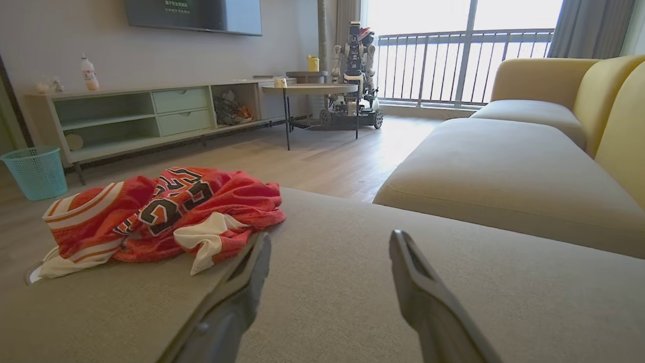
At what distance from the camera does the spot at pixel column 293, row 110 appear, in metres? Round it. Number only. 3.4
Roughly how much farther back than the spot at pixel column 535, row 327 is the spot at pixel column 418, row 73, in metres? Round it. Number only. 3.8
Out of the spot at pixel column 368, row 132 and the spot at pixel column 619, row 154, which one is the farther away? spot at pixel column 368, row 132
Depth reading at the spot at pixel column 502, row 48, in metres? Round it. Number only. 3.5
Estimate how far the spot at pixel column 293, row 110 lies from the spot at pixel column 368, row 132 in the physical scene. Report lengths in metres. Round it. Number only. 0.9
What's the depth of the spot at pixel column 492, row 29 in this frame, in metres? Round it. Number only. 3.5
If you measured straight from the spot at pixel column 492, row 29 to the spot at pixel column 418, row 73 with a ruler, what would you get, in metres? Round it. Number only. 0.9
